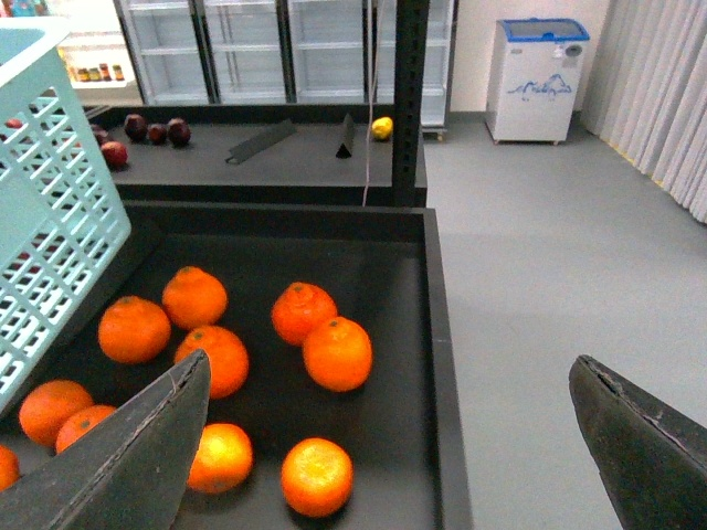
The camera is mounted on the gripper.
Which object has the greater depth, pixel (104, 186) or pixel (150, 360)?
pixel (150, 360)

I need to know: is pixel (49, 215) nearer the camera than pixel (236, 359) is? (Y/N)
Y

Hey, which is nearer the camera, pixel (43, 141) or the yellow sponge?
This photo doesn't show any yellow sponge.

